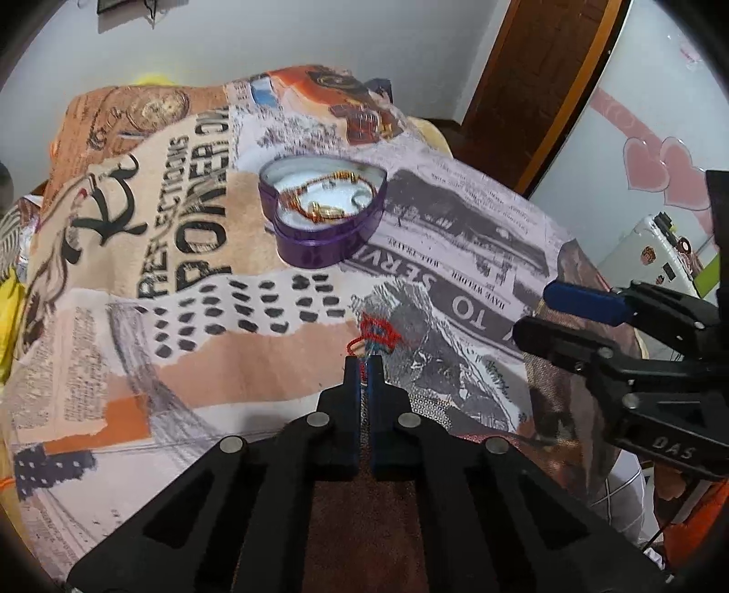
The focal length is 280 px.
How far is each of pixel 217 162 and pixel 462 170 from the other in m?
0.269

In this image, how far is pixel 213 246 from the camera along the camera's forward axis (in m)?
0.179

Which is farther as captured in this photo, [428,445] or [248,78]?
[248,78]

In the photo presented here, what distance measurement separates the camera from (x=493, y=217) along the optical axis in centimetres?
24.5

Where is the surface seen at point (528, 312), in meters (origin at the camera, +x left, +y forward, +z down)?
(-0.117, 0.176, 0.013)

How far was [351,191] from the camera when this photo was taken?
0.206m

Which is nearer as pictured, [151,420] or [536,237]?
[151,420]

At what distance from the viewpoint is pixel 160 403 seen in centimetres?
9.0

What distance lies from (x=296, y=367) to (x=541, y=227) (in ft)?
0.959

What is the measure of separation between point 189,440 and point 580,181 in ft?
4.220

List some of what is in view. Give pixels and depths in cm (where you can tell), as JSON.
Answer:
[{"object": "printed blanket", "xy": [456, 219], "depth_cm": 22.9}, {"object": "red thread bracelet", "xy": [376, 337]}]

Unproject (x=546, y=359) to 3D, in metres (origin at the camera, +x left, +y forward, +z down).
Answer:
(-0.080, 0.103, 0.029)

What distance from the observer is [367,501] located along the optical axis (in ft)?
0.320

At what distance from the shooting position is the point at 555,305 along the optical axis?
14.2 cm

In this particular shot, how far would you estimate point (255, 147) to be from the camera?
0.232 meters

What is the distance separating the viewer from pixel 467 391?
0.459 feet

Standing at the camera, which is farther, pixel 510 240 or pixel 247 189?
pixel 510 240

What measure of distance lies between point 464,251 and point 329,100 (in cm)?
48.1
